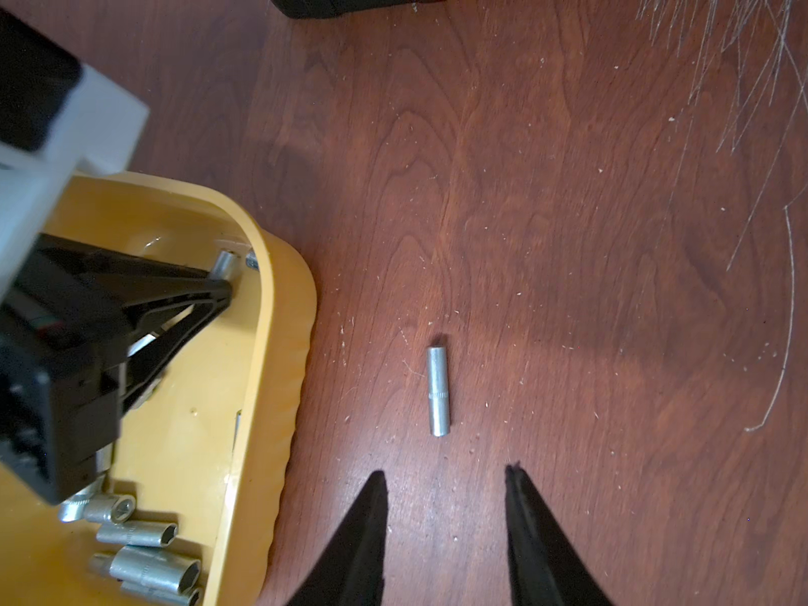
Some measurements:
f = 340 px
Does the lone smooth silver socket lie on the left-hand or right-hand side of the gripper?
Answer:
Left.
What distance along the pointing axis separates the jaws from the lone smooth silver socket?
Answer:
Approx. 0.085 m.
